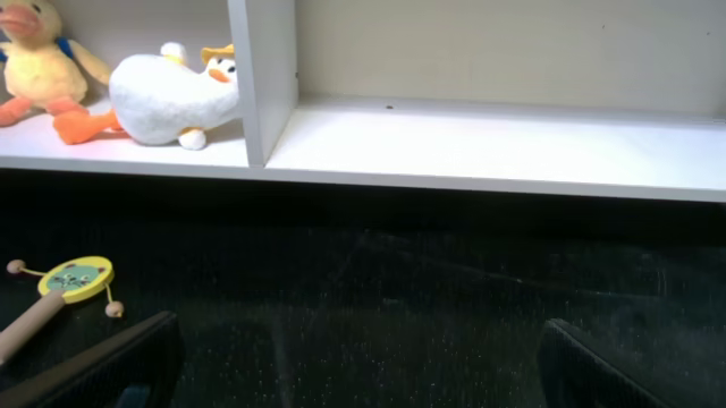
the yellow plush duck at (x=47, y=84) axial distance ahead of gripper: 298 mm
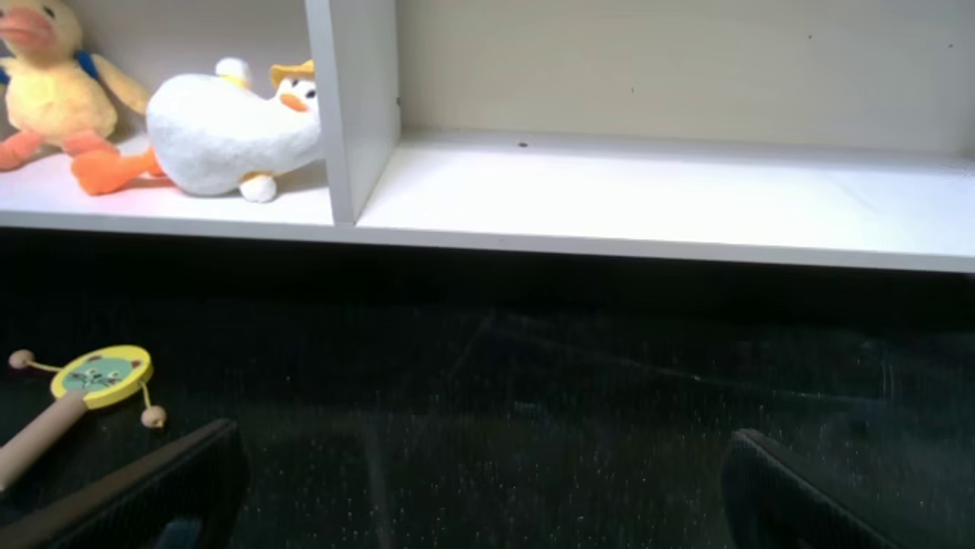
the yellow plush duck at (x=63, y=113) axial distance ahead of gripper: 298 mm
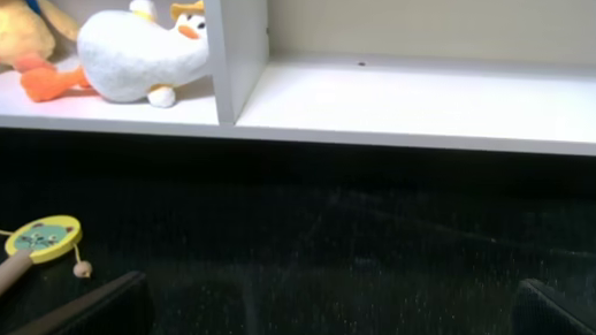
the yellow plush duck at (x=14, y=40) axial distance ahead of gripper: 298 mm
